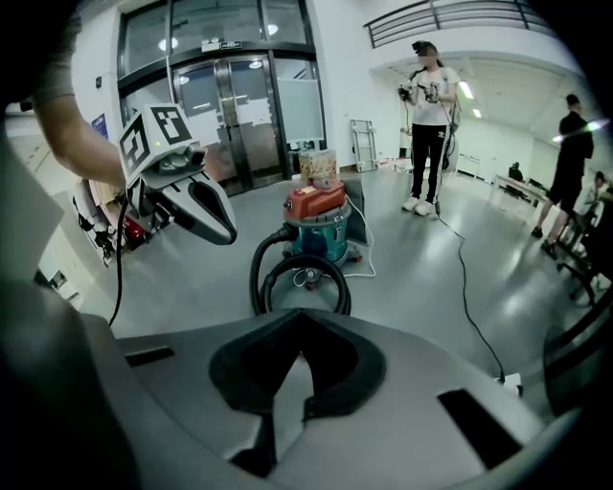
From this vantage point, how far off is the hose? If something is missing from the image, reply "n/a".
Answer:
81.9cm.
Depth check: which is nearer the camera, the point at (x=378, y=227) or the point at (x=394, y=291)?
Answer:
The point at (x=394, y=291).
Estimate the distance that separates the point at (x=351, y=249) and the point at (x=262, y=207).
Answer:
135.1cm.
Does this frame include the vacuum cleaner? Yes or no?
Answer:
Yes.
